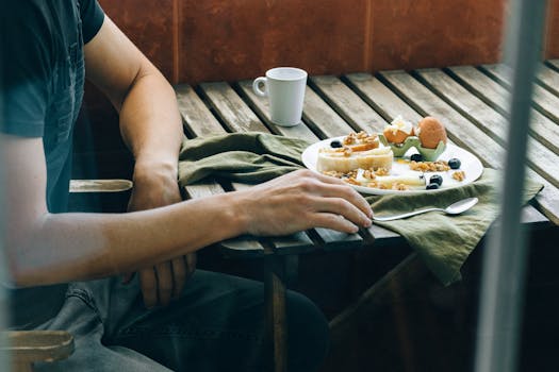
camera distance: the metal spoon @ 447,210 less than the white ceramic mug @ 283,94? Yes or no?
yes
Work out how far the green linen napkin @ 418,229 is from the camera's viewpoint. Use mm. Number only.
1849
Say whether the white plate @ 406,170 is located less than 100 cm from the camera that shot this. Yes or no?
no
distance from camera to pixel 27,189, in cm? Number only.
170.6
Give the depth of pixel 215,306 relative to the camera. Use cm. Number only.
206.1
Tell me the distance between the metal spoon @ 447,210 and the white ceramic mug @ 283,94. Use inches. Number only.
17.6
